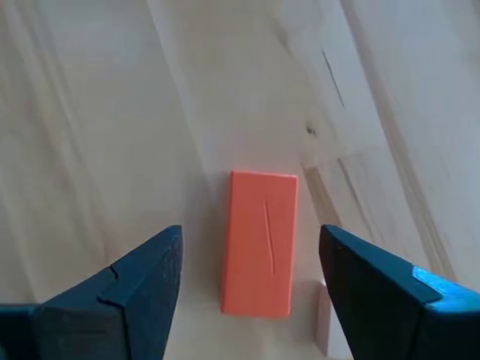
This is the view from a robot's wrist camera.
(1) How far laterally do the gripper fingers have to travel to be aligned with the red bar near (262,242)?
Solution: Right by 0.2 inches
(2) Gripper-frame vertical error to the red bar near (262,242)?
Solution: Down by 0.6 inches
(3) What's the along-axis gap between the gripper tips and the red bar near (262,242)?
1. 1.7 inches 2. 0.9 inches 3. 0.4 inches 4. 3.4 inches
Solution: 2
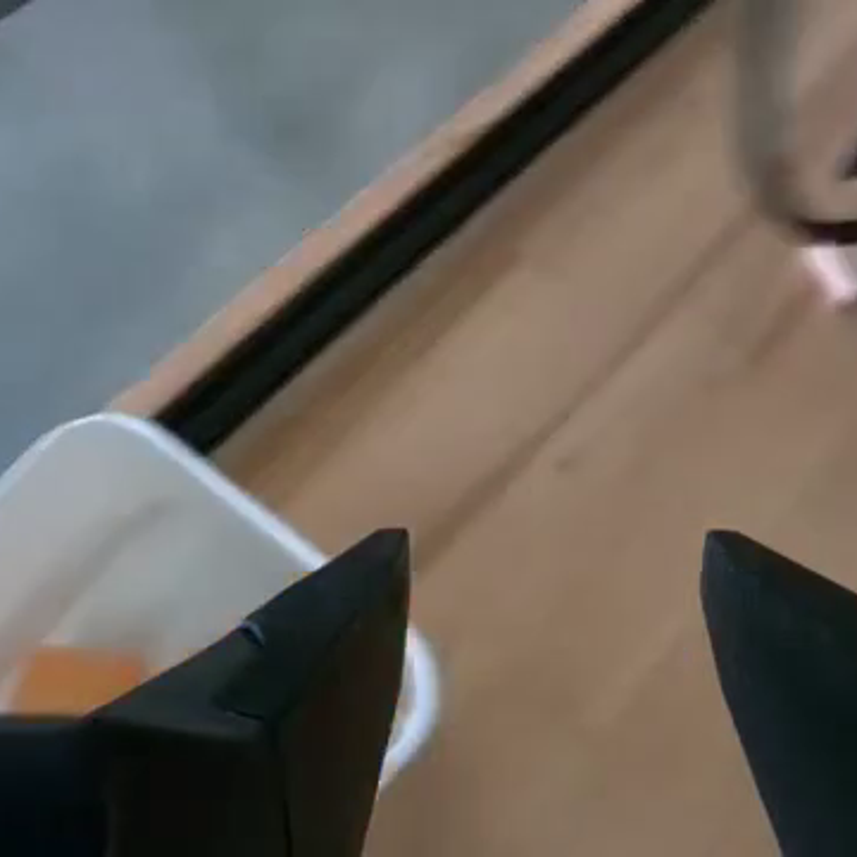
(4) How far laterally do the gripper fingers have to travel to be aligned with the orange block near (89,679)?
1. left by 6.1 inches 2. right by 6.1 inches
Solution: 1
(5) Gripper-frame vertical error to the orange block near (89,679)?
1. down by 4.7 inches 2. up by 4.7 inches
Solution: 1
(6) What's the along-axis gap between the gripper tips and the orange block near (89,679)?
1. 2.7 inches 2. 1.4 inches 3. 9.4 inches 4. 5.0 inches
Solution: 4
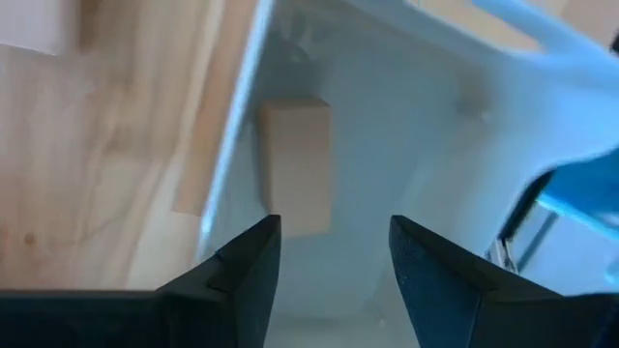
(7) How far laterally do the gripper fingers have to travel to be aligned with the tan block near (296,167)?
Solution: Left by 0.7 inches
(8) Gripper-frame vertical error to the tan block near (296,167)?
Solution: Up by 0.4 inches
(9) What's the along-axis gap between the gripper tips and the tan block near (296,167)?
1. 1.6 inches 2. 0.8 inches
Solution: 1
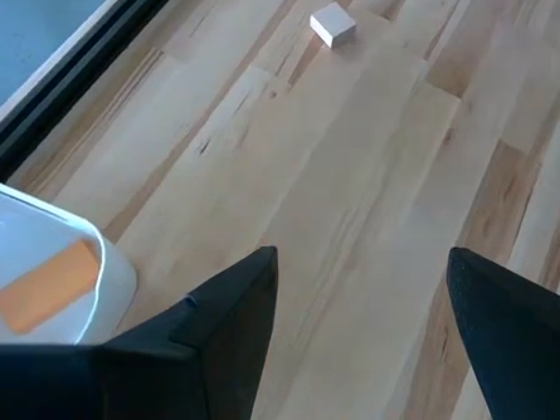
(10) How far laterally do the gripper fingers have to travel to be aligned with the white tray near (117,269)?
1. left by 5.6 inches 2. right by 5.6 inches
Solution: 1
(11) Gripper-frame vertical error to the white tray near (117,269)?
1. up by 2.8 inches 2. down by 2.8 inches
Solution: 2
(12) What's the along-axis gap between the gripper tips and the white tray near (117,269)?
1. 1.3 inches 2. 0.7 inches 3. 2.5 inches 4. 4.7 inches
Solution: 4
